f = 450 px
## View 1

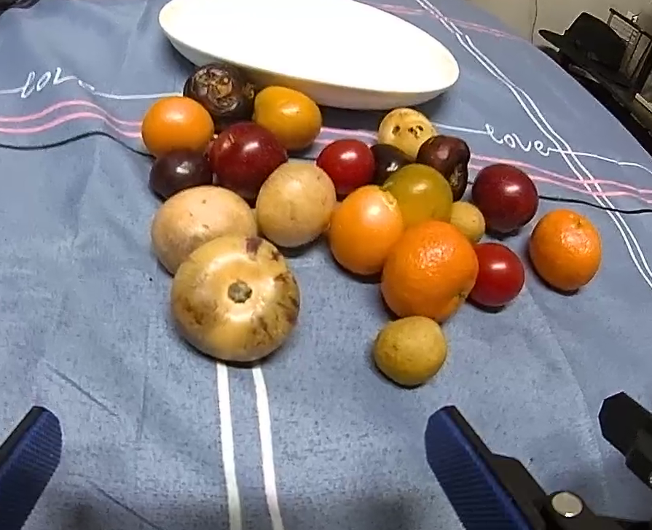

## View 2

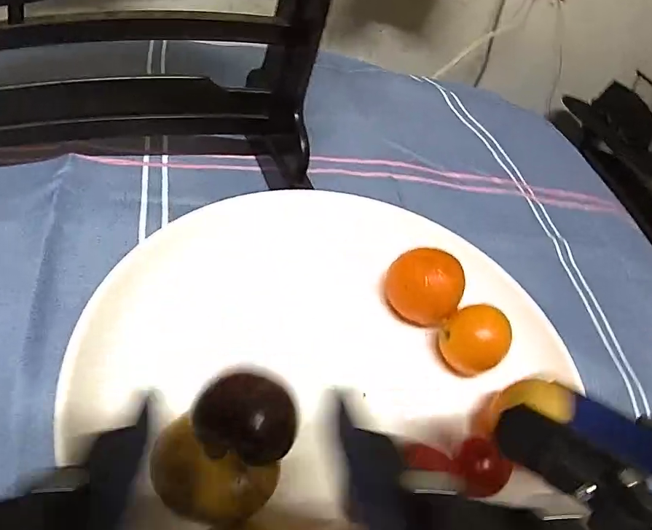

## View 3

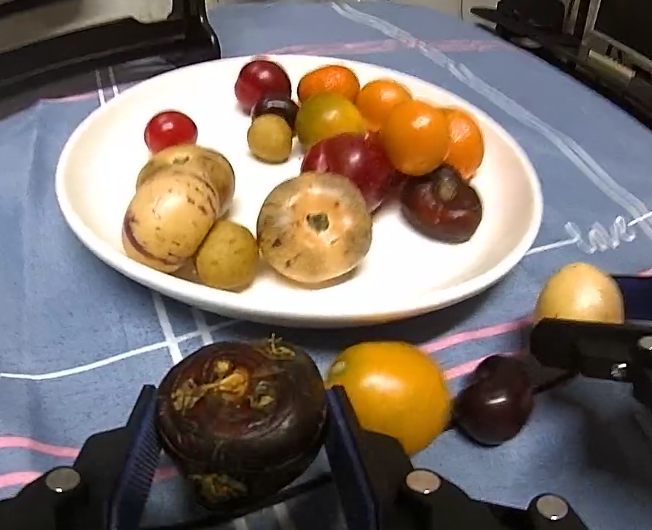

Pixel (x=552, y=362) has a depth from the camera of 0.14 m.
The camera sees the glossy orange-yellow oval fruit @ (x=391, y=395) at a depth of 0.12 m.
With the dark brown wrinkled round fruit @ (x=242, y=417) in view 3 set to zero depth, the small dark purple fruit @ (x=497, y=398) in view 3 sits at 0.04 m.
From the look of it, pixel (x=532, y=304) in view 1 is 0.22 m from the camera.
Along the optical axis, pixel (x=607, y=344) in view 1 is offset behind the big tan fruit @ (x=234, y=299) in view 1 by 0.07 m.
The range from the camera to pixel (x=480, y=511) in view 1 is 0.08 m.
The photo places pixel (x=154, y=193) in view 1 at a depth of 0.21 m.
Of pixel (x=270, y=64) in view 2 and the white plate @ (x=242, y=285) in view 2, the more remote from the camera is pixel (x=270, y=64) in view 2.
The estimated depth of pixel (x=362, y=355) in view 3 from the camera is 0.13 m.
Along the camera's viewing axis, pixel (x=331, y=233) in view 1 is 0.20 m out.
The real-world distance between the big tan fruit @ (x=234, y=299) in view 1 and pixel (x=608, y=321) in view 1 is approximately 0.22 m.
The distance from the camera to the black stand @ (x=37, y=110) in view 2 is 0.22 m.
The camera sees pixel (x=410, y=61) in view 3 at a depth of 0.39 m.
